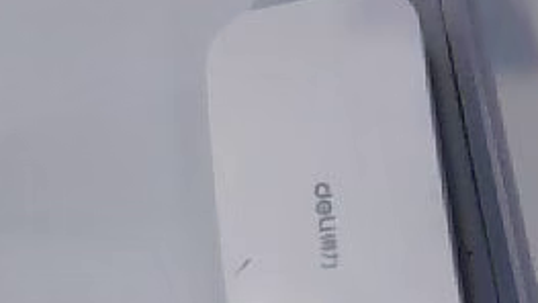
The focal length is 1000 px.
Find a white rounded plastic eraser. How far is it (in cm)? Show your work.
Pixel: (334, 230)
Edges: (222, 257), (446, 223)
Size in pixels = √((446 − 222)² + (257 − 223)²) = 227 px
True size ≈ 6.0 cm
Depth = focal length × true size ÷ size in pixels = 1000 × 6.0 ÷ 227 = 26.4 cm
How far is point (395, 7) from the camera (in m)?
0.27
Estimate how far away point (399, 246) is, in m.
0.25
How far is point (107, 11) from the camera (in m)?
0.32
